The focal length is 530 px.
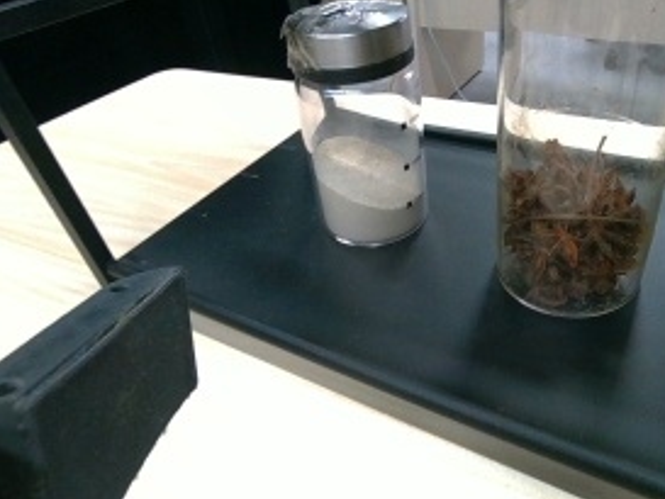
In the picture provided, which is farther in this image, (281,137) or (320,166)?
(281,137)

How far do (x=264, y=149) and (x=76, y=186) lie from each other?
13.4 centimetres

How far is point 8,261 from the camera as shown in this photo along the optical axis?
1.099 ft

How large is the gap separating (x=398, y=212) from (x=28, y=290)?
20.8 cm

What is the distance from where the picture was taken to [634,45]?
5.77 inches

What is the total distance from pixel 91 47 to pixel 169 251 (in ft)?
3.584

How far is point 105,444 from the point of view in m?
0.072

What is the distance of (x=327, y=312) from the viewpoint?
243 mm

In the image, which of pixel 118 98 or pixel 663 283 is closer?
pixel 663 283

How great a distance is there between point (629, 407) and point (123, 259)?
9.94 inches

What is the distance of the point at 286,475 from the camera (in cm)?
19.3

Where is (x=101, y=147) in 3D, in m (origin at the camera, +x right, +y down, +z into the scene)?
(-0.185, -0.083, 0.451)

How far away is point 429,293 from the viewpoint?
0.242 m

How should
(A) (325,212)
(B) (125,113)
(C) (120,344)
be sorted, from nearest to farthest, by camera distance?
(C) (120,344), (A) (325,212), (B) (125,113)

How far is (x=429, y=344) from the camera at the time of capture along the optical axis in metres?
0.218

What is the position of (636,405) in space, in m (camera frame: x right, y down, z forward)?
(0.110, 0.057, 0.179)

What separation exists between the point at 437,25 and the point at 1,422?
172.5 centimetres

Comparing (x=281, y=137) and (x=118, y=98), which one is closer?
(x=281, y=137)

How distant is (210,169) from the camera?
1.285 feet

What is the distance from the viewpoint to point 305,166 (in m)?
0.353

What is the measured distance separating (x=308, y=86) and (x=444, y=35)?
1703mm

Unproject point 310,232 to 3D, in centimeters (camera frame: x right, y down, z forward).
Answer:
(-1.1, -0.9, 29.4)

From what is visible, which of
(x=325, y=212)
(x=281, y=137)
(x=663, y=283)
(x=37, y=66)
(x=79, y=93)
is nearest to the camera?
(x=663, y=283)
